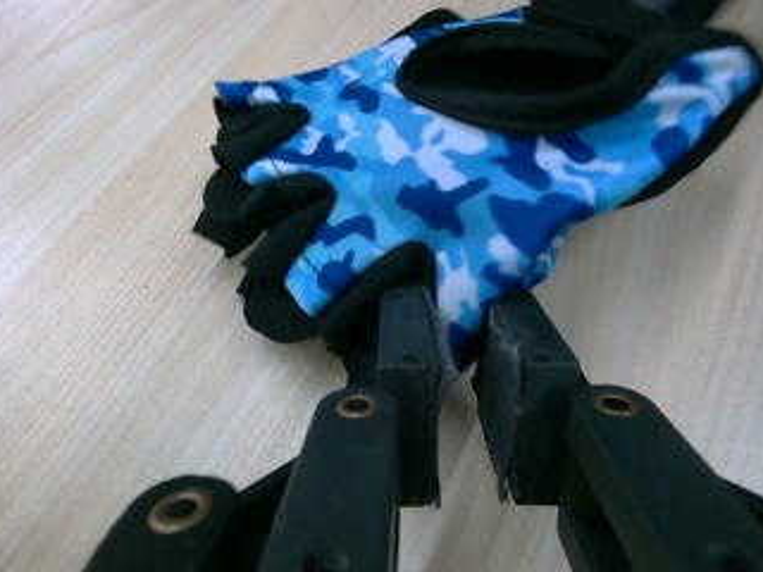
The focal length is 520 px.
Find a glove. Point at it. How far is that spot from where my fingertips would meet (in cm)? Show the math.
Where the fingertips would meet: at (456, 320), depth ≈ 11.4 cm
Glove: at (418, 160), depth ≈ 9.7 cm
Ahead = object depth − fingertip depth = 9.7 − 11.4 = -1.7 cm
Right of the fingertips ≈ -0.9 cm
Down from the fingertips ≈ -3.1 cm
Distance = √(ahead² + right² + down²) = √((-1.7)² + (-0.9)² + (-3.1)²) = 3.6 cm
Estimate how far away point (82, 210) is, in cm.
15.3
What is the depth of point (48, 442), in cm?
12.0
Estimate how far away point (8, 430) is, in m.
0.12
